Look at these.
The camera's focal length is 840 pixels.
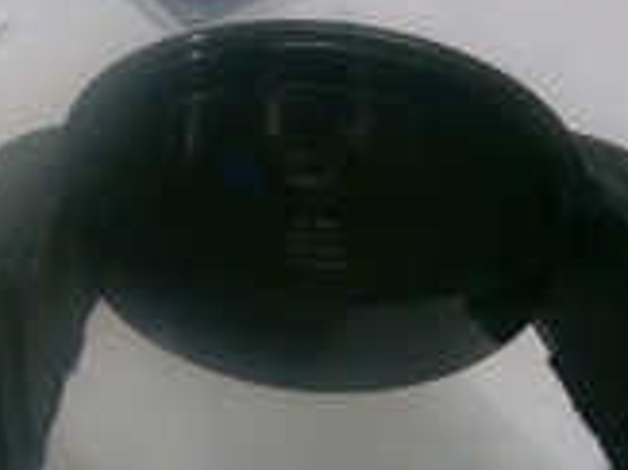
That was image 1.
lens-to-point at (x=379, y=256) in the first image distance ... 8.6 cm
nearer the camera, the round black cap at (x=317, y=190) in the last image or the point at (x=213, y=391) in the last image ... The round black cap at (x=317, y=190) in the last image
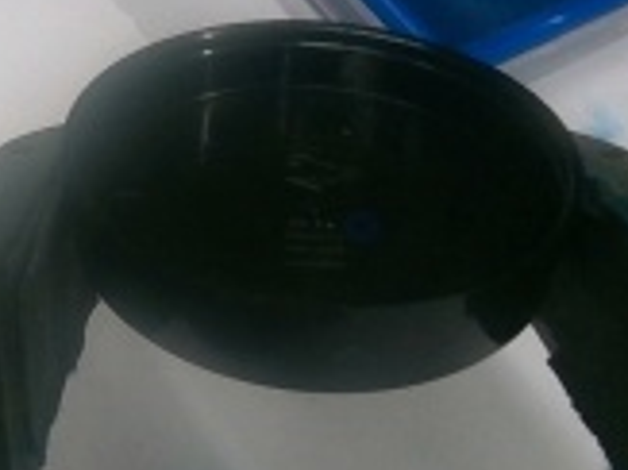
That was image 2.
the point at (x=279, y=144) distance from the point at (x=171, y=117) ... 1.3 cm
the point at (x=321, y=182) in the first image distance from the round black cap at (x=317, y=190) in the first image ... 0.1 cm
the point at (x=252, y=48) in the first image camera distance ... 9.4 cm
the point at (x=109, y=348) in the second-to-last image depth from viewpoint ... 17.0 cm
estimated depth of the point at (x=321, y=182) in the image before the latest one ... 9.2 cm
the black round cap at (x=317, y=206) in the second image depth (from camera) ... 9.1 cm
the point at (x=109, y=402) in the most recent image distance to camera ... 14.5 cm
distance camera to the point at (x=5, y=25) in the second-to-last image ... 21.0 cm
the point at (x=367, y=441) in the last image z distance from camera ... 15.4 cm
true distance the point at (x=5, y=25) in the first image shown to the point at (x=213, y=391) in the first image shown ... 11.2 cm
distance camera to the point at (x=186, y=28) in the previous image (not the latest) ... 22.7 cm
